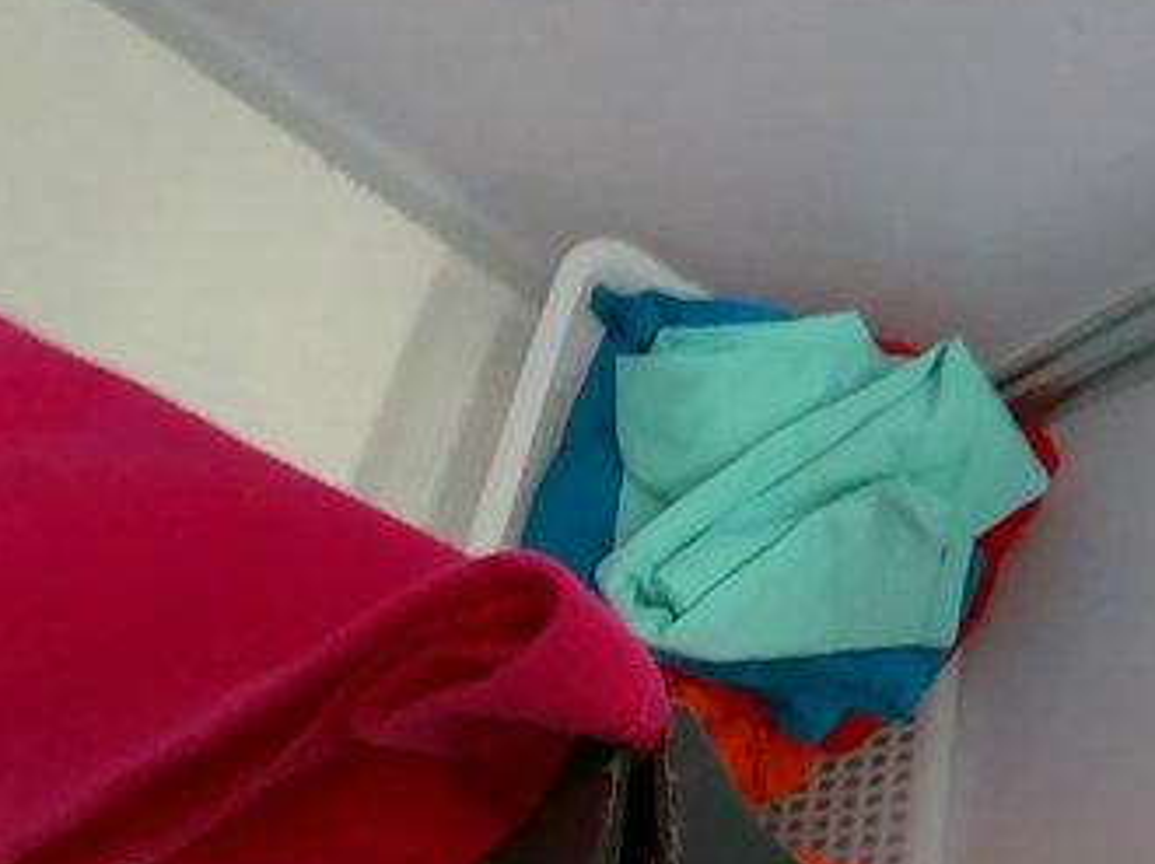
- Is the cloth at (817,477) skinnier than 10 centimetres?
A. No B. Yes
- A
- In the image, does the cloth at (817,477) appear up or down from the white basket at (873,809)?
A. down B. up
- B
- Camera stays still; the cloth at (817,477) moves. Right or left to be horizontally centred?
A. right B. left
- B
